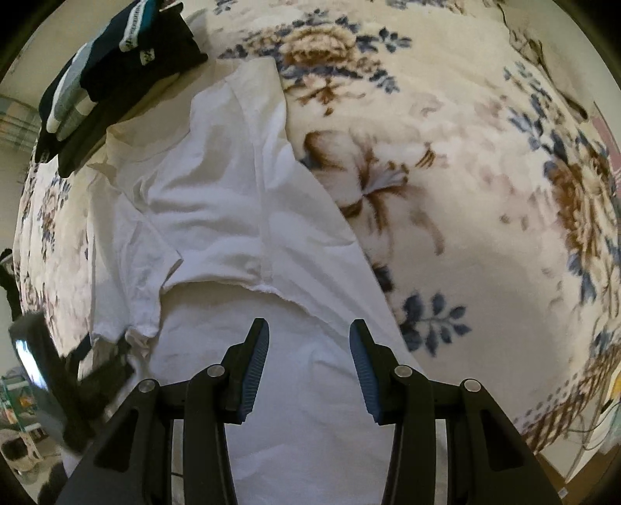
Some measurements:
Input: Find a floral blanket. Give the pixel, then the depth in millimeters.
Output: (484, 194), 195 mm
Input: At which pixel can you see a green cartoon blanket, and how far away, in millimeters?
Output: I don't see the green cartoon blanket anywhere in the frame.
